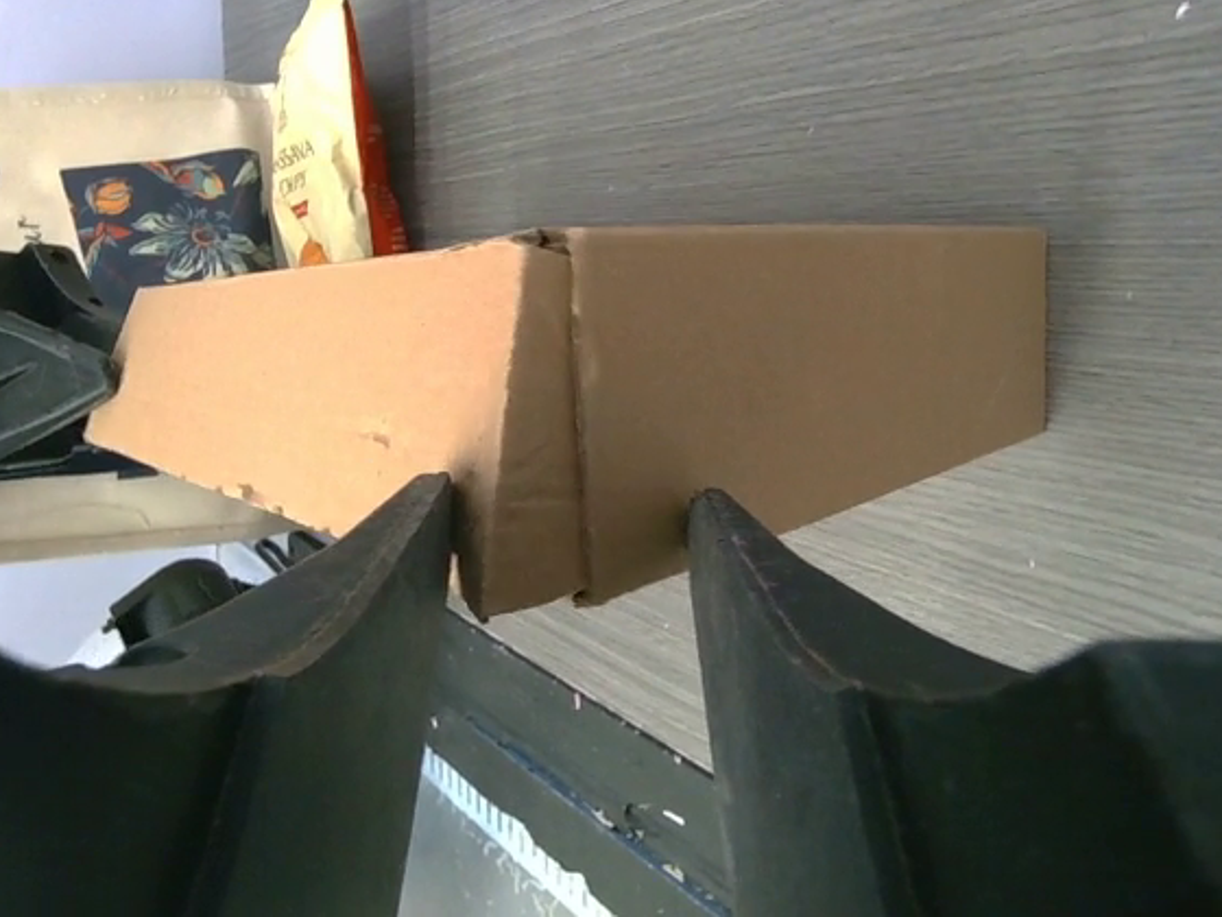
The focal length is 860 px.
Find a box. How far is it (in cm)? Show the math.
Pixel: (590, 376)
Opposite edges: (552, 232), (603, 598)
Size in pixels = √((603 - 552)² + (598 - 232)²) = 370 px
Real size ≈ 5.9 cm
Depth = focal length · real size / size in pixels = 860 · 5.9 / 370 = 13.7 cm
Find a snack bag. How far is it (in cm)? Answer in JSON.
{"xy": [332, 197], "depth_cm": 48.4}
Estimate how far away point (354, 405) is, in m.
0.169
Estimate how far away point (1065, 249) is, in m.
0.243
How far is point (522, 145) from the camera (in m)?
0.430
